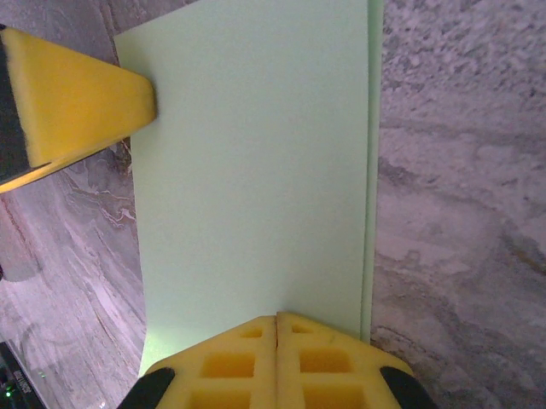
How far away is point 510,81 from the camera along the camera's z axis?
0.170 ft

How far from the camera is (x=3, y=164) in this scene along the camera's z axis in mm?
87

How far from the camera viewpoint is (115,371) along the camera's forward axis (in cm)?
19.0

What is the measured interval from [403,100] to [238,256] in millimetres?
64

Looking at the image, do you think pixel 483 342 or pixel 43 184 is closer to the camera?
pixel 483 342

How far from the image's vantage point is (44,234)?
0.228m

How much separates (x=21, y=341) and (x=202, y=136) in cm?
39.8

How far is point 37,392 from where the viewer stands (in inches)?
14.08

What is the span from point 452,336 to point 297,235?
0.040 m

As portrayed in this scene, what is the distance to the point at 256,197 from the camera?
0.092 metres

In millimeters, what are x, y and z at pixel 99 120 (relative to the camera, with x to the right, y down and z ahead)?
(-52, -25, 98)

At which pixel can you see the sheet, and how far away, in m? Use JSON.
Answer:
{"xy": [256, 170], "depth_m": 0.090}

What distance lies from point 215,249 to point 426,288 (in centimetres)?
6.5

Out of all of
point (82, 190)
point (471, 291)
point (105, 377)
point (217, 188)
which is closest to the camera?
point (471, 291)

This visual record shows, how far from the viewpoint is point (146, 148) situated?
0.123m

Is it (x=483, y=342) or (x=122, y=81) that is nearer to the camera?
(x=483, y=342)

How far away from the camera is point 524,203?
5.4 centimetres

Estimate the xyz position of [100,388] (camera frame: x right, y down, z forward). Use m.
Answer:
(-0.113, 0.119, 0.214)
